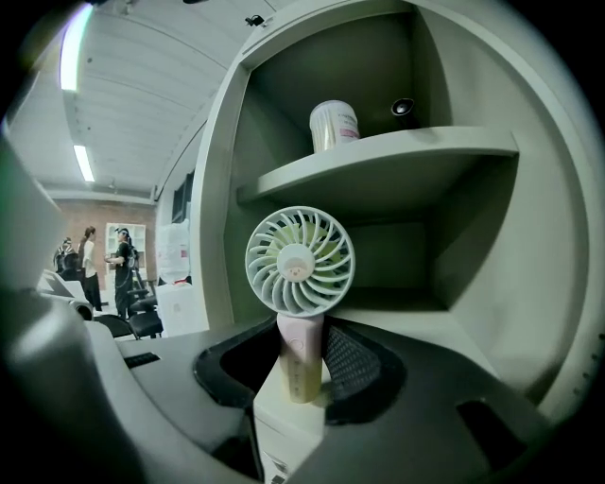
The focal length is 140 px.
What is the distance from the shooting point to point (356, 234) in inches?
17.12

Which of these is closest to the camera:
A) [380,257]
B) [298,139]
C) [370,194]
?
[370,194]

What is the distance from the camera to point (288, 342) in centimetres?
8.4

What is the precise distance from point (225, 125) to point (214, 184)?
0.07m

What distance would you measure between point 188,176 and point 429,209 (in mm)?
3402

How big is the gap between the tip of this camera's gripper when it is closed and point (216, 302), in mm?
70

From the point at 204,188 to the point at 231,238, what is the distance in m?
0.07

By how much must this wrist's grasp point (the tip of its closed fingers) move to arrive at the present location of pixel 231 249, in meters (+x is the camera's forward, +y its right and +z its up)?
(0.051, -0.078, 0.048)

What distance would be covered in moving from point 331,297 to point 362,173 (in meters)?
0.11

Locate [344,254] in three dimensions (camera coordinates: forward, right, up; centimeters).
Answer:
(7.8, 2.3, -0.6)

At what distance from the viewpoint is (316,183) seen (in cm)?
13.7

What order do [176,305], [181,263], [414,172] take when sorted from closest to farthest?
[414,172] → [176,305] → [181,263]

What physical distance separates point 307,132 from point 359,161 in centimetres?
35.3

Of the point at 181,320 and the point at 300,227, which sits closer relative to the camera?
the point at 300,227

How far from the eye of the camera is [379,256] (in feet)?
1.31

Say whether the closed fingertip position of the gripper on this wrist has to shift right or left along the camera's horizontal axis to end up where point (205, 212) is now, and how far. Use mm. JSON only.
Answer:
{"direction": "left", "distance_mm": 77}

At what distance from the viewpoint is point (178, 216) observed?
240.9cm

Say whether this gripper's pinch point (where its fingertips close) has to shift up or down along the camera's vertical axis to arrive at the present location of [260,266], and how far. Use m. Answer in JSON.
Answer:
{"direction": "up", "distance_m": 0.040}

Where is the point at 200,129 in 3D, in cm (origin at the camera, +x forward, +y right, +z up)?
(141.0, -141.6, 159.0)

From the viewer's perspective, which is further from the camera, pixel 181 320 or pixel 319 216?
pixel 181 320

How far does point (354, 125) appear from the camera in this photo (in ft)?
0.40

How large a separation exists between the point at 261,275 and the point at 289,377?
8.4 cm

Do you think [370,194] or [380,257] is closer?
[370,194]

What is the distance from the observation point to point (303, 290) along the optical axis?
76mm

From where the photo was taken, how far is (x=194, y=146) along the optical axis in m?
1.65

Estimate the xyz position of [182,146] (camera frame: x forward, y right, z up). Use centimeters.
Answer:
(165.2, -196.6, 159.7)

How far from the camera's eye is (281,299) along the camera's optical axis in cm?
8.2
